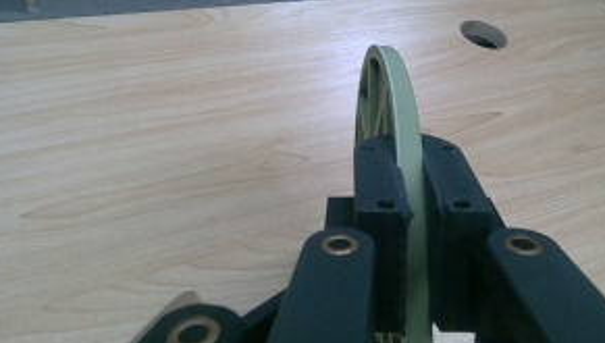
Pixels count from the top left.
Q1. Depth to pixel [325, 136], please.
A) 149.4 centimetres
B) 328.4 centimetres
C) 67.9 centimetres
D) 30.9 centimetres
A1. D)

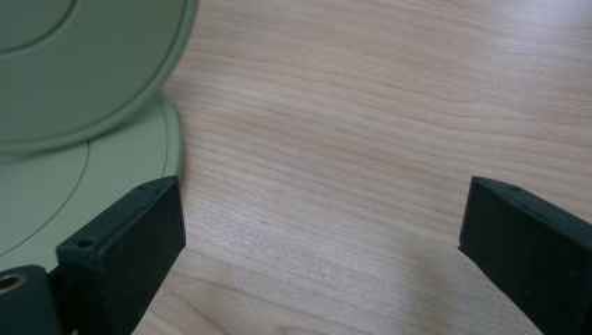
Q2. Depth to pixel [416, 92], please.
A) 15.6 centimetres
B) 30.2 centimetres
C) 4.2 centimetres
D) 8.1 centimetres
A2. A)

